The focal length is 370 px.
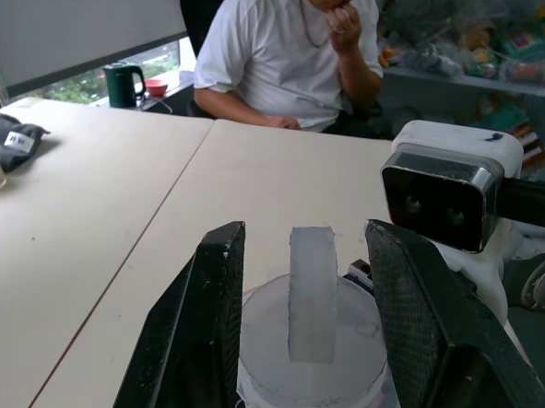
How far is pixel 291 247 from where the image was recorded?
99mm

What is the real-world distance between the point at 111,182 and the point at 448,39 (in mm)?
1484

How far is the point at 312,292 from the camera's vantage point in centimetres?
8.8

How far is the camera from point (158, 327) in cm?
6.5

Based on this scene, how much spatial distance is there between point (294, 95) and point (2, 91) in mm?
731

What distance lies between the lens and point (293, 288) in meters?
0.09

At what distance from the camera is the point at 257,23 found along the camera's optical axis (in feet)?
3.01

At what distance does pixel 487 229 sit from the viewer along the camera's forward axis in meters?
0.13

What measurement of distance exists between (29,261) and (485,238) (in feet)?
1.26

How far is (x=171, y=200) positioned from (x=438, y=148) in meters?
0.38

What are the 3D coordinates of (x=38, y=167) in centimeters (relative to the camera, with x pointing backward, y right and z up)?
(-50.0, -32.5, 5.1)

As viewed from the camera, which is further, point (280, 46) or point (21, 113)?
point (280, 46)

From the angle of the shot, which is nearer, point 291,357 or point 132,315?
point 291,357

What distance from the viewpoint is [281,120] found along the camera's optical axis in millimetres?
984

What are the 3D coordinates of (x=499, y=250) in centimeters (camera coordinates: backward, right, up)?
(-14.9, 9.3, -1.9)

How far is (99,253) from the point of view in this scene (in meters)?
0.37

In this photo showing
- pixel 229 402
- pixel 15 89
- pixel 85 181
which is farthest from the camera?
pixel 15 89

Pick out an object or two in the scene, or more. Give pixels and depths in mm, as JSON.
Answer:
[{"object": "person", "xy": [289, 52], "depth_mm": 957}]
